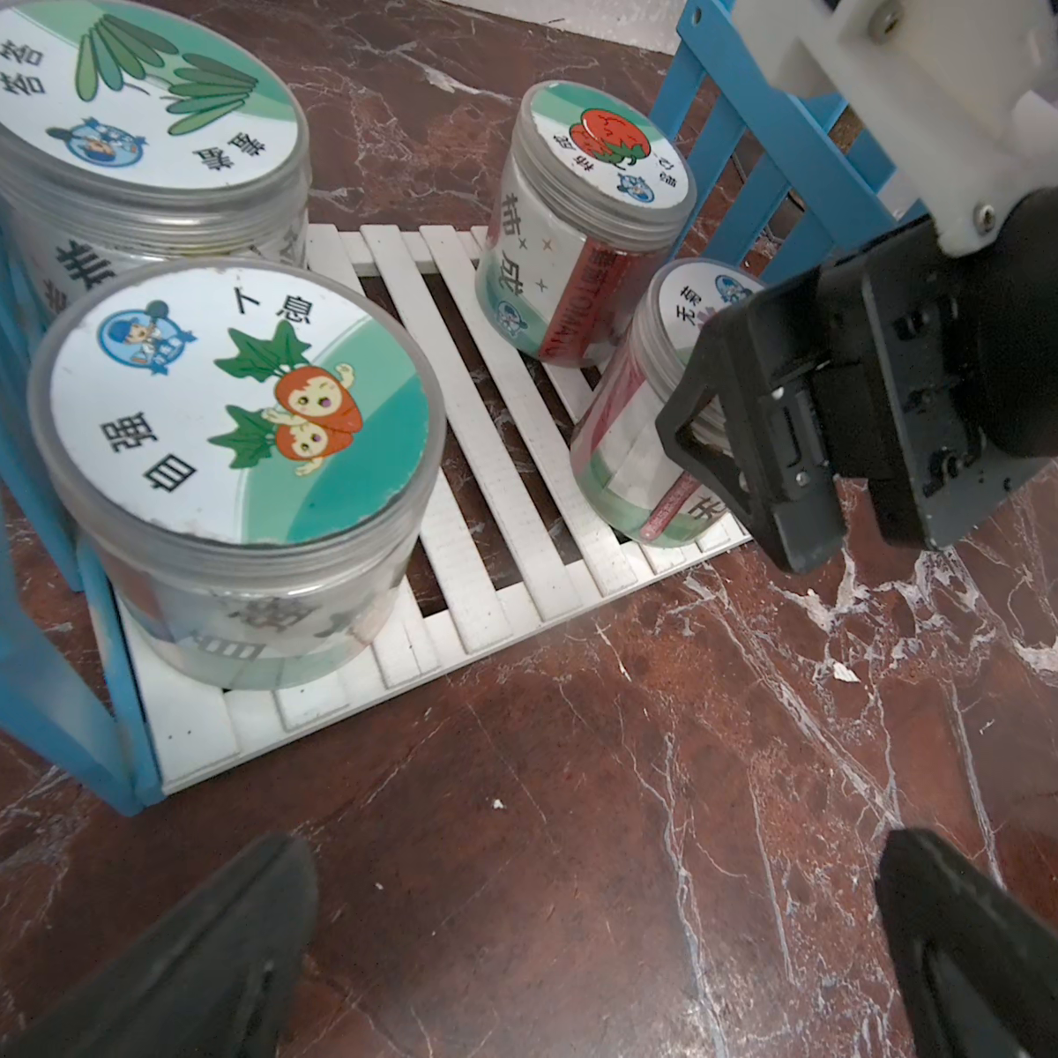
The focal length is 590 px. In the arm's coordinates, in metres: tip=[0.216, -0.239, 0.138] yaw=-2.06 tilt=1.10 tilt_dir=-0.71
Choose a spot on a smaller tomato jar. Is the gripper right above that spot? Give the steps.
Smaller tomato jar: at (594, 189)
Where the gripper would land: (437, 906)
Error right in the picture ≈ 0.008 m
Error up in the picture ≈ 0.224 m
Picture right, in the arm's axes = (cos(yaw), sin(yaw)) = (cos(-2.06), sin(-2.06)) = (-0.470, -0.883)
Picture up, in the arm's axes = (-sin(yaw), cos(yaw)) = (0.883, -0.470)
Move = error right × picture right + error up × picture up = 0.008 × (-0.470, -0.883) + 0.224 × (0.883, -0.470) = (0.194, -0.112) m
New position = tip + move = (0.216, -0.239) + (0.194, -0.112) = (0.410, -0.351) m
Length of the move = √(0.194² + (-0.112)²) = 0.224 m
Lined up (within 0.02 m)? 0.224 ≥ 0.02, so no
